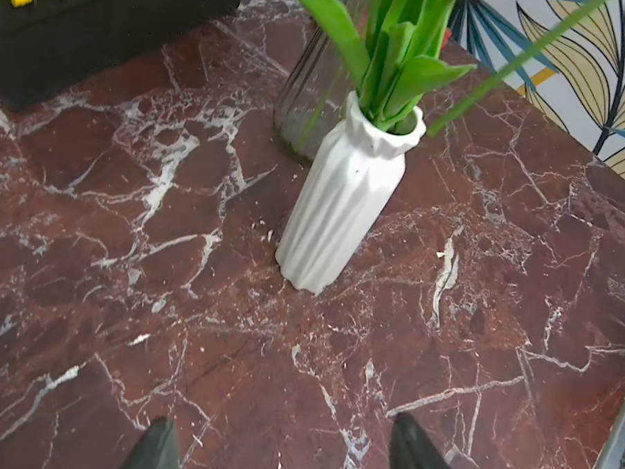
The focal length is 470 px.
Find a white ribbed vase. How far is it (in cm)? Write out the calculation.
Pixel: (337, 201)
Edges: (309, 173), (381, 210)
Span in pixels = sqrt((381 - 309)^2 + (210 - 173)^2) = 81 px
Physical span: about 5.6 cm
Distance = focal length * physical span / span in pixels = 470 * 5.6 / 81 = 32.5 cm
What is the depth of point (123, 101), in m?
0.493
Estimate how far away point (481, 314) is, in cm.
44.9
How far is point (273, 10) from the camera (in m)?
0.677
